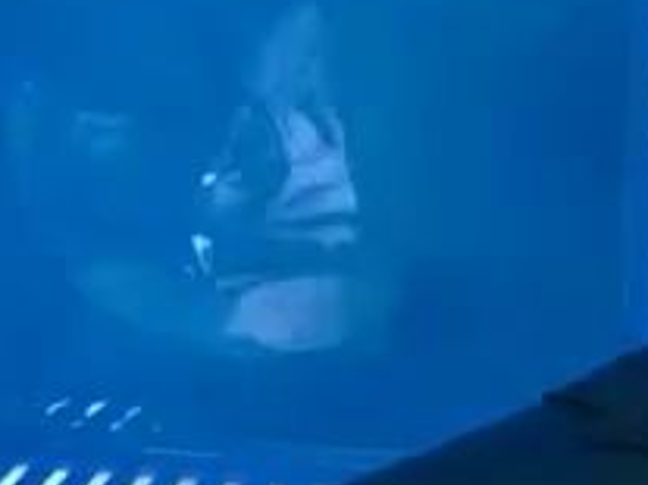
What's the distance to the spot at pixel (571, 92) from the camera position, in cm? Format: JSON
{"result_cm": 13.5}
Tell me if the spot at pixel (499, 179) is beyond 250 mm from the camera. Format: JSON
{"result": false}
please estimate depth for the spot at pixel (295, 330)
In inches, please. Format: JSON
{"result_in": 6.4}
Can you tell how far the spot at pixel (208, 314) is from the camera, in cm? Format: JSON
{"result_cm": 16.5}
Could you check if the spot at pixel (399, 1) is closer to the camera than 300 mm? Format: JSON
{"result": true}
